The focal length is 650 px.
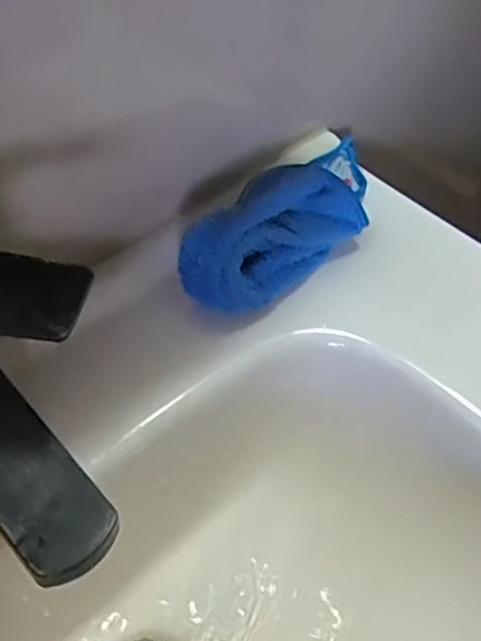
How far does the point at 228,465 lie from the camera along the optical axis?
1.645 feet

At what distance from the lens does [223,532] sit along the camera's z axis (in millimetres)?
498

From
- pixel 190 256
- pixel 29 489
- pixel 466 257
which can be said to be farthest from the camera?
pixel 466 257

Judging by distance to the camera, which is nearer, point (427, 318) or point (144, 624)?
point (144, 624)

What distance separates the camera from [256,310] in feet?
1.566

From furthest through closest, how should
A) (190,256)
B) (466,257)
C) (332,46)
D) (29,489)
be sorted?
1. (332,46)
2. (466,257)
3. (190,256)
4. (29,489)

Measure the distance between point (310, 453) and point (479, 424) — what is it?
0.125 m

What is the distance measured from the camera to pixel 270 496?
19.70 inches

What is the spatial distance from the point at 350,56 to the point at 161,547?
91.9cm

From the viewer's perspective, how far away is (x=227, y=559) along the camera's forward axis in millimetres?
496

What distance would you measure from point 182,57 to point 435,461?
467 millimetres

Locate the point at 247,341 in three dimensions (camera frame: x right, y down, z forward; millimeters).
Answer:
(5, 15, 487)

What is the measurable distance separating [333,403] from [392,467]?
65 millimetres

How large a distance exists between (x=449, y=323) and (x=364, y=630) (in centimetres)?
24.6

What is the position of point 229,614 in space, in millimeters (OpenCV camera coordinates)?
(-8, 217, 486)

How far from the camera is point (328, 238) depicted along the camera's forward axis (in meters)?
0.510

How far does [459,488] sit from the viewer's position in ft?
1.544

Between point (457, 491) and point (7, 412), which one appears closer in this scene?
point (7, 412)

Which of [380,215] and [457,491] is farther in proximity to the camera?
[380,215]

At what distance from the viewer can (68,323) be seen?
27.1 centimetres

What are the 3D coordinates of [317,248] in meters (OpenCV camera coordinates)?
(0.060, -0.057, 0.511)

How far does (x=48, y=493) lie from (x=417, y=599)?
310mm

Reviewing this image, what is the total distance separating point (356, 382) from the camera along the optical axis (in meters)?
0.478
